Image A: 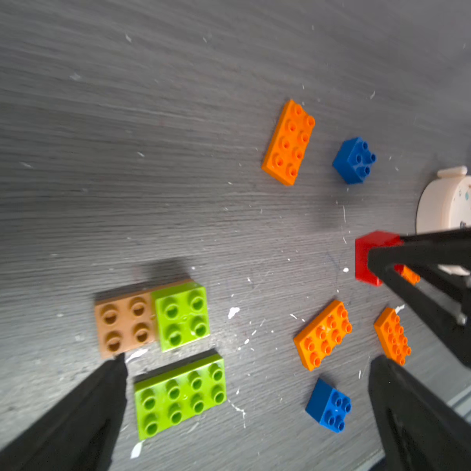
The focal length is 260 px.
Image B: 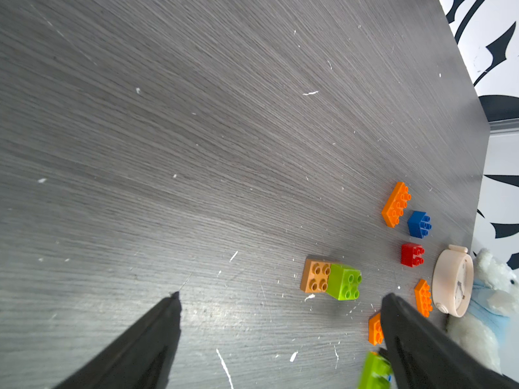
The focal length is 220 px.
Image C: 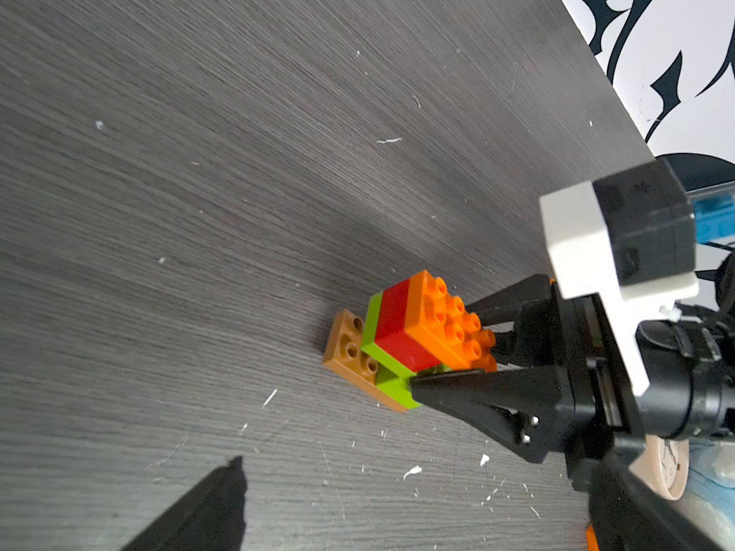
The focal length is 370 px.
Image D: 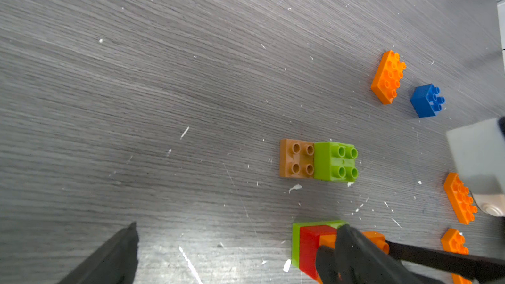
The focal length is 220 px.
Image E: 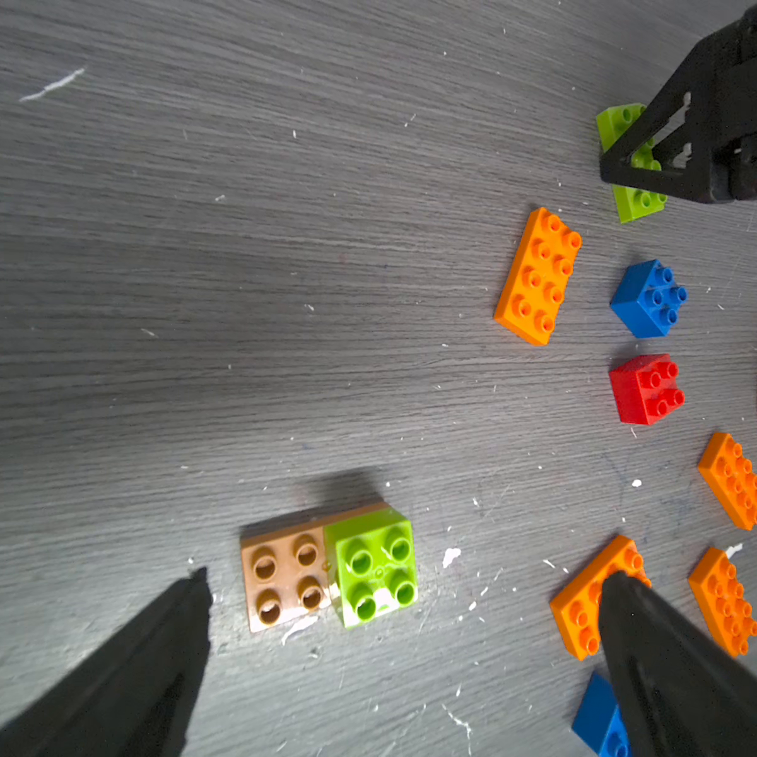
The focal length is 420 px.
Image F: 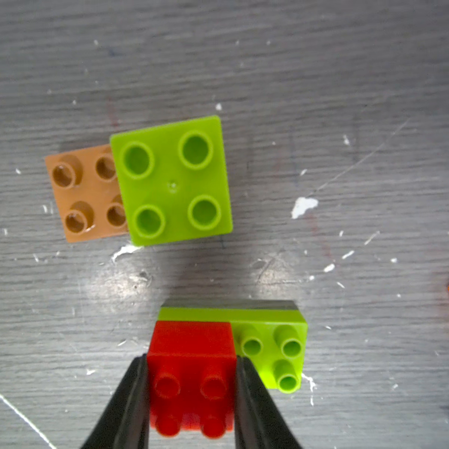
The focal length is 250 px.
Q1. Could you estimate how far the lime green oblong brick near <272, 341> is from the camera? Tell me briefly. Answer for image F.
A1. Approximately 102 millimeters.

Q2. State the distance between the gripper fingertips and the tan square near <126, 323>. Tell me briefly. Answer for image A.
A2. Around 102 millimeters to the tan square near <126, 323>.

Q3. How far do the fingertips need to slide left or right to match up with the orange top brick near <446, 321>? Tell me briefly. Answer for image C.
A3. 18 millimeters right, more or less.

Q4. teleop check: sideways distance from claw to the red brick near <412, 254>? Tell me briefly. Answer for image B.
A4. My estimate is 224 millimeters right.

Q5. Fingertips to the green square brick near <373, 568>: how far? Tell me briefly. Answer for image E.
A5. About 72 millimeters from the green square brick near <373, 568>.

